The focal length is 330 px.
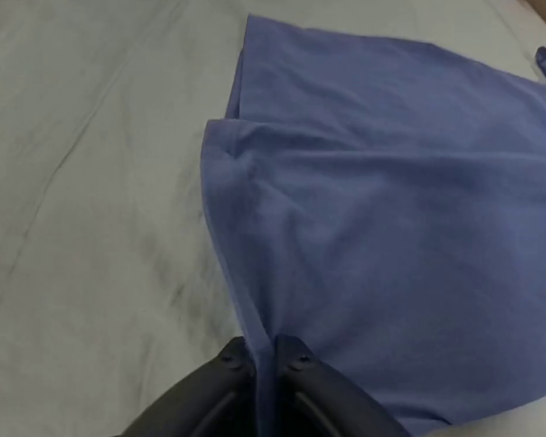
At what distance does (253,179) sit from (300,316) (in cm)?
7.9

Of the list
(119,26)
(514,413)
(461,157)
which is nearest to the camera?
(514,413)

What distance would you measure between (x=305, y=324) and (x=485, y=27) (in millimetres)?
550

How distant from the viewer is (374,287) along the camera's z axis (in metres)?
0.161

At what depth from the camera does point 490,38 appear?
38.0 cm

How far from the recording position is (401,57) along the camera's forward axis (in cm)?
28.1

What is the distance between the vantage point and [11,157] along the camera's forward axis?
18.4 centimetres

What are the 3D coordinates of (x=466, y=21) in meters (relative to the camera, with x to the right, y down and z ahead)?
(0.305, -0.300, 0.397)

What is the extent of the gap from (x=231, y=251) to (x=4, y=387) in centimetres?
14.0

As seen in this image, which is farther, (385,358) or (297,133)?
(297,133)

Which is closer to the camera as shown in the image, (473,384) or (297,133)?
(473,384)

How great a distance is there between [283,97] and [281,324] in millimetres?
160

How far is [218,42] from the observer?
26.9 centimetres

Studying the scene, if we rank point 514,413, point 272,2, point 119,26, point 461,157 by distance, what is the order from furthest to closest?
1. point 272,2
2. point 119,26
3. point 461,157
4. point 514,413

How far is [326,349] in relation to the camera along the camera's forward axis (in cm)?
14.2

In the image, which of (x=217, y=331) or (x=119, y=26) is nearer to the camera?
(x=217, y=331)

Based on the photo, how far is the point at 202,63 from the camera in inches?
9.81

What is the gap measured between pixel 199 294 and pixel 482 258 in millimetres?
165

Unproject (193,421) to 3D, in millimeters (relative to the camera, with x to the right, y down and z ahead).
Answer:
(-18, 46, 65)

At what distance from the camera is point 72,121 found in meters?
0.205

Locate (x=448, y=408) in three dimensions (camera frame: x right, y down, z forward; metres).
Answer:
(0.085, 0.093, 0.130)

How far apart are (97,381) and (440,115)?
0.955ft

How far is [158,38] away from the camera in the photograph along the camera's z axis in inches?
10.52
